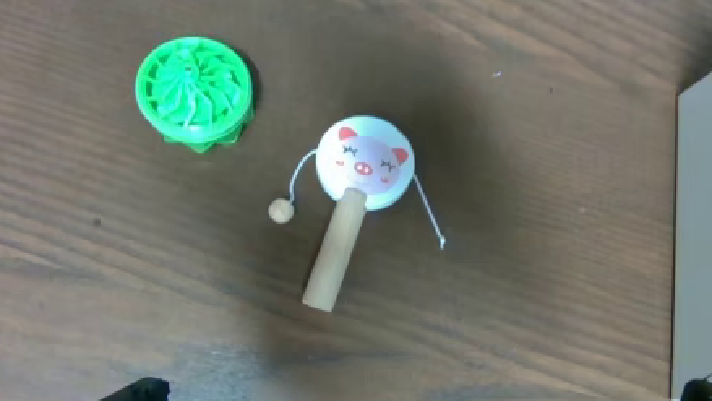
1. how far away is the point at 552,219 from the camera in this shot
28.1 cm
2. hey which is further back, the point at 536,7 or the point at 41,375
The point at 536,7
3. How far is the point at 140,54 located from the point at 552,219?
23.4 cm
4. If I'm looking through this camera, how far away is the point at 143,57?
28.5 cm
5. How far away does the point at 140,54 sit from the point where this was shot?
28.6 cm
